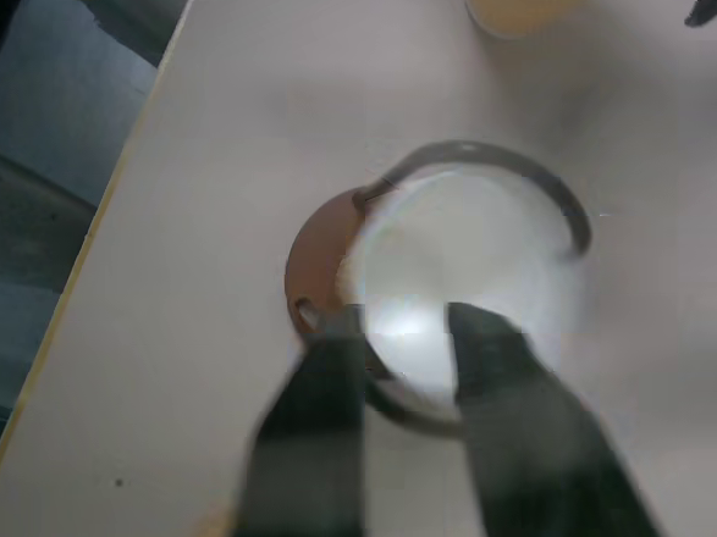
please estimate depth for pixel (271, 131)
Use a full sentence.
Pixel (271, 131) appears at a camera distance of 25.5 centimeters.
camera-to-pixel (604, 125) minus camera-to-pixel (211, 286)? Use a full sentence.
In this image, pixel (604, 125) is behind pixel (211, 286) by roughly 4.1 centimeters.
need distance pixel (390, 23) to pixel (271, 131)
Use a full sentence.
Going straight from pixel (390, 23) to pixel (271, 131) covers 9.0 centimeters.
Measure how far pixel (211, 286) and pixel (418, 11) are from each other. Use a full sentence.
Pixel (418, 11) lies at a distance from pixel (211, 286) of about 18.9 centimeters.
